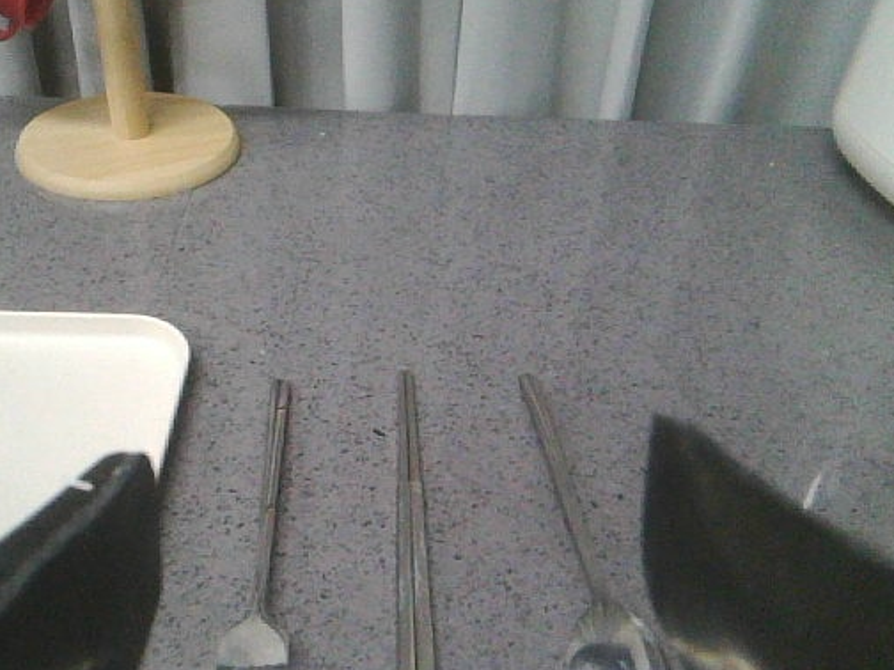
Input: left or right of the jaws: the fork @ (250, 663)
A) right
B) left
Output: B
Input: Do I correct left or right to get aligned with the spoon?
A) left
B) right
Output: B
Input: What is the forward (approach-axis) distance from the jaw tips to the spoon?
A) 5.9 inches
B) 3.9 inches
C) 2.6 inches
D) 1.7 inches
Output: A
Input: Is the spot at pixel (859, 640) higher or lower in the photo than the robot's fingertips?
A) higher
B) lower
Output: B
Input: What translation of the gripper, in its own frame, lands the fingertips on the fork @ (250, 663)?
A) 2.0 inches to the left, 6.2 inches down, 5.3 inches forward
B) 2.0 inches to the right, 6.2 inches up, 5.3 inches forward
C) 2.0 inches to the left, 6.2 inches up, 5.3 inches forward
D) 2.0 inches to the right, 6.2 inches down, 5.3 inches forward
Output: A
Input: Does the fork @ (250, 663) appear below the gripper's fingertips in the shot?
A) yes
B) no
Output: A
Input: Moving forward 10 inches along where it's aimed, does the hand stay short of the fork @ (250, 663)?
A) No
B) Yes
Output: A
